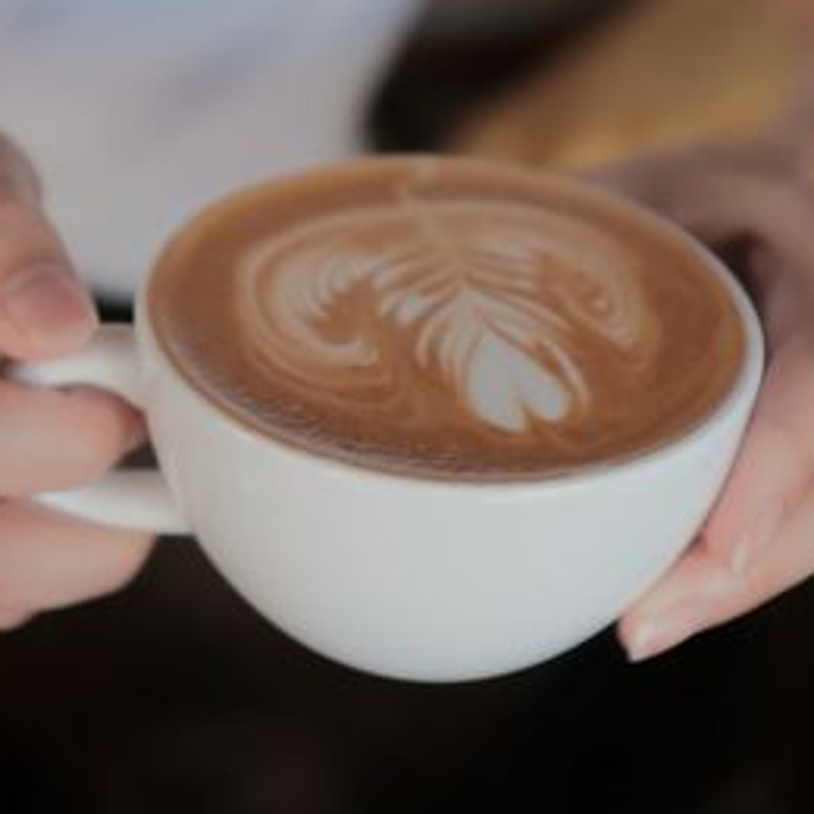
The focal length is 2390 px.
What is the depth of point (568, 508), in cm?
39.2
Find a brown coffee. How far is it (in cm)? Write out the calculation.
Location: (449, 320)
Endpoints: (148, 295), (743, 345)
Span in the image = sqrt((743 - 148)^2 + (345 - 295)^2) = 597 px
Actual span ≈ 11.0 cm
Depth = focal length * actual span / span in the image = 2390 * 11.0 / 597 = 44.0 cm
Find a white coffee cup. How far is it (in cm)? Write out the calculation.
Location: (402, 527)
Endpoints: (45, 496), (677, 552)
Span in the image = sqrt((677 - 45)^2 + (552 - 496)^2) = 634 px
Actual span ≈ 10.8 cm
Depth = focal length * actual span / span in the image = 2390 * 10.8 / 634 = 40.7 cm
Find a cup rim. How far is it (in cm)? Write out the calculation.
Location: (536, 480)
Endpoints: (154, 367), (762, 361)
Span in the image = sqrt((762 - 154)^2 + (367 - 361)^2) = 608 px
Actual span ≈ 10.8 cm
Depth = focal length * actual span / span in the image = 2390 * 10.8 / 608 = 42.5 cm
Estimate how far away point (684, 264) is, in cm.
45.9
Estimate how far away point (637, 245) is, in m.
0.464
